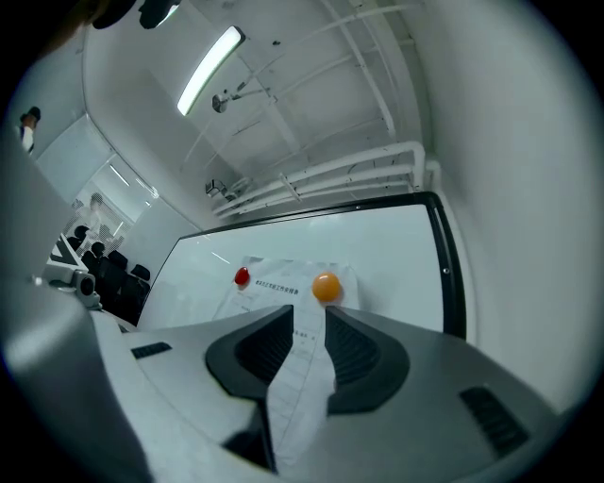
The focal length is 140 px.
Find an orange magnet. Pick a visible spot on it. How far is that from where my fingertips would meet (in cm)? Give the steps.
Where the fingertips would meet: pixel (296, 306), depth: about 10.7 cm
Orange magnet: pixel (326, 288), depth: about 13.5 cm
Ahead = object depth - fingertip depth = 13.5 - 10.7 = 2.8 cm
Right of the fingertips: about 2.7 cm
Down from the fingertips: about -0.5 cm
Straight-line distance = sqrt(ahead^2 + right^2 + down^2) = sqrt(2.8^2 + 2.7^2 + (-0.5)^2) = 3.9 cm
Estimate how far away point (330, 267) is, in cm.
15.3
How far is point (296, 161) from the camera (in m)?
2.090
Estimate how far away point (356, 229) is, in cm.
16.9
